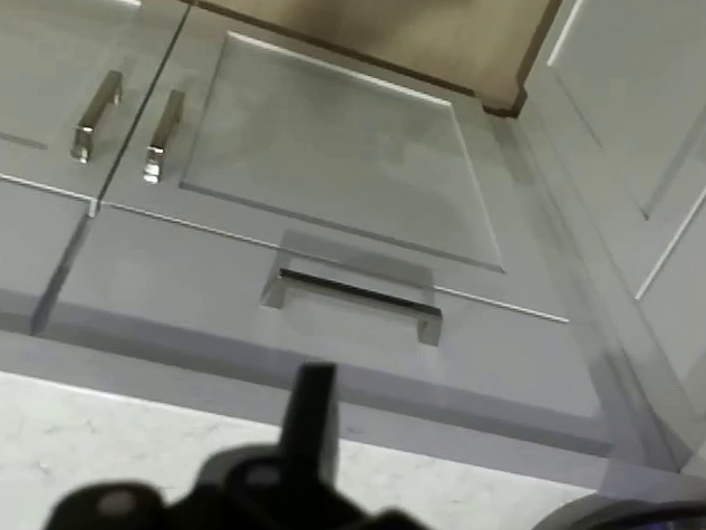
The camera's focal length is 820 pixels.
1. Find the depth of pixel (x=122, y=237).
Roughly 66 cm.
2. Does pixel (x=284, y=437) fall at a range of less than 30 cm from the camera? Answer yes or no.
Yes.
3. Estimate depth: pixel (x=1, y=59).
Roughly 85 cm.
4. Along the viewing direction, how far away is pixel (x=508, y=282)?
Roughly 80 cm.
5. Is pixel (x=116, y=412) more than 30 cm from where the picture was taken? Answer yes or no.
Yes.
